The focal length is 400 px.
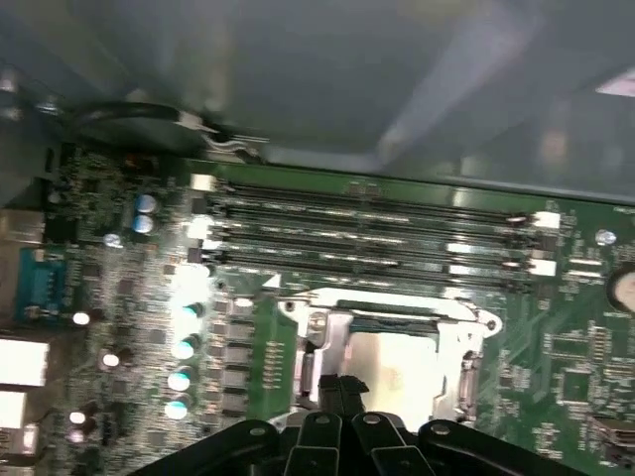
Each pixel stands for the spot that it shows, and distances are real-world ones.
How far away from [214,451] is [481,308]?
0.443ft

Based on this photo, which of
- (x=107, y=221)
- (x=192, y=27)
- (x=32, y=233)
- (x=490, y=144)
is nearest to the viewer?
(x=192, y=27)

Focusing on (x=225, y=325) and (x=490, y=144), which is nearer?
(x=490, y=144)

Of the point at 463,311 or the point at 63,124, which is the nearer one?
the point at 63,124

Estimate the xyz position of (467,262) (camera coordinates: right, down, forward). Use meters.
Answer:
(0.071, 0.009, 0.182)

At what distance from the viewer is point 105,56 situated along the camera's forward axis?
95 mm

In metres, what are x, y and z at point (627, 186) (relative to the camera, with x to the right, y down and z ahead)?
(0.130, -0.023, 0.162)

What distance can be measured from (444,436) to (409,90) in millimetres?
91

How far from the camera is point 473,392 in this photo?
0.585 ft

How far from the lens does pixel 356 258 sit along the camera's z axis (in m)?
0.180

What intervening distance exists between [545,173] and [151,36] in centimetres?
14.5

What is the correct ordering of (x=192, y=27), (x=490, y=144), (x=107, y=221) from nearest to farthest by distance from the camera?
(x=192, y=27)
(x=490, y=144)
(x=107, y=221)

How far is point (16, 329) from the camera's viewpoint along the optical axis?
6.15 inches

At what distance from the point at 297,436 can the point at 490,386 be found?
0.116m

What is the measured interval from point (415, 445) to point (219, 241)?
10.9cm

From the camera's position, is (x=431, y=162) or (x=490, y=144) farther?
(x=431, y=162)

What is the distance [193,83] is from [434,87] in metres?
0.064

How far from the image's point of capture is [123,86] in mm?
111

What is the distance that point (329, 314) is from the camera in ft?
0.576

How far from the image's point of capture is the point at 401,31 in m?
0.074

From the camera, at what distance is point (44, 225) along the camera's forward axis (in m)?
0.152

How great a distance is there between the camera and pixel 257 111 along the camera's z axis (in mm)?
126

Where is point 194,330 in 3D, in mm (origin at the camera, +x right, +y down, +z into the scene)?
(-54, 40, 178)
